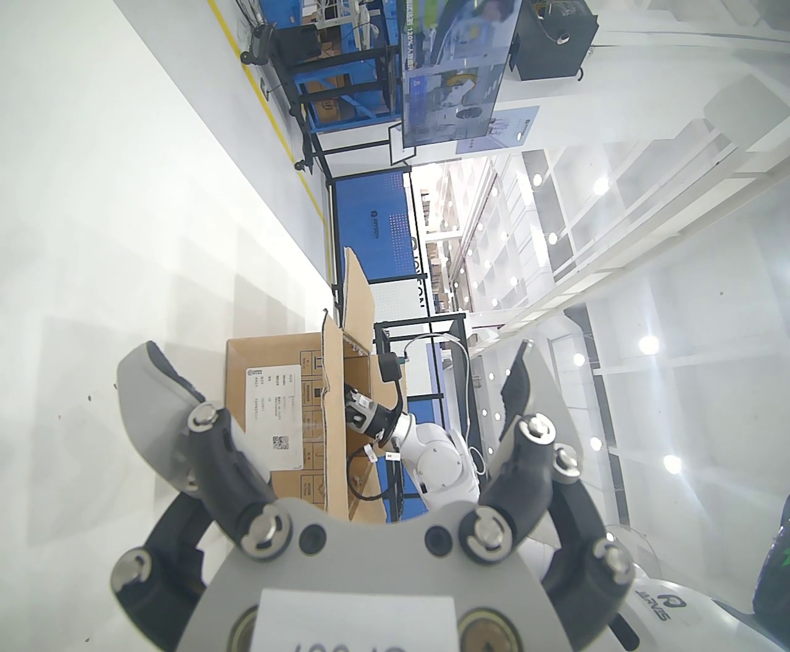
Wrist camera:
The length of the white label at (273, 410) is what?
It's about 4.9 inches long.

